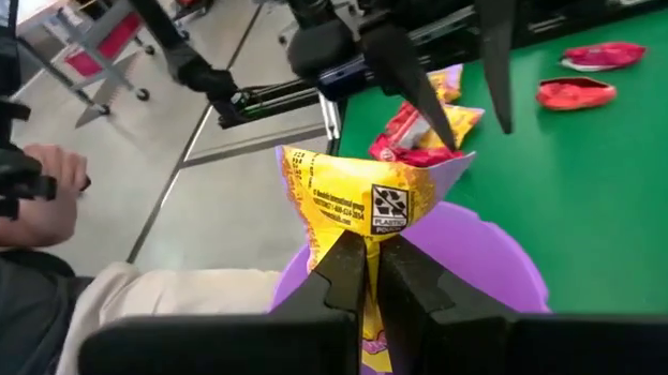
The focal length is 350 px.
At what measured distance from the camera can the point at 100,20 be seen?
3.082 m

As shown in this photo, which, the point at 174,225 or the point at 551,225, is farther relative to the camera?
the point at 174,225

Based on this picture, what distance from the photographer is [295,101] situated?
640 mm

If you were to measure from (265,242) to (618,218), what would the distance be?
1.351 meters

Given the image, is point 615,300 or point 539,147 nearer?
point 615,300

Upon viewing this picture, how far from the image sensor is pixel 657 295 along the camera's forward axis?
0.268 m

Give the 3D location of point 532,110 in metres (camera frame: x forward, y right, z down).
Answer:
(0.423, 0.242, -0.094)

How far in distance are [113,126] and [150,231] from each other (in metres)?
1.792

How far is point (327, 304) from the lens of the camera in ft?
0.200

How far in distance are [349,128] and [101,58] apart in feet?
10.860

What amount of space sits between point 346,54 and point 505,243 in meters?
0.152

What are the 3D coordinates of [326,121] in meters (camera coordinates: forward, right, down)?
(0.550, -0.012, -0.104)

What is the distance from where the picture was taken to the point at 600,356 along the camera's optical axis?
0.115 feet

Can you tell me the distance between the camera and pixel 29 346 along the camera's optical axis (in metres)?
0.569

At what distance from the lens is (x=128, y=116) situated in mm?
3181

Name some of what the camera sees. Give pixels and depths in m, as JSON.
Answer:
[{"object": "yellow packet", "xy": [350, 205], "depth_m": 0.097}]

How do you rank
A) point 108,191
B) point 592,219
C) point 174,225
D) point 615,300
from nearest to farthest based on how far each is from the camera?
point 615,300, point 592,219, point 174,225, point 108,191

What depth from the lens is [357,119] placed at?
0.548m
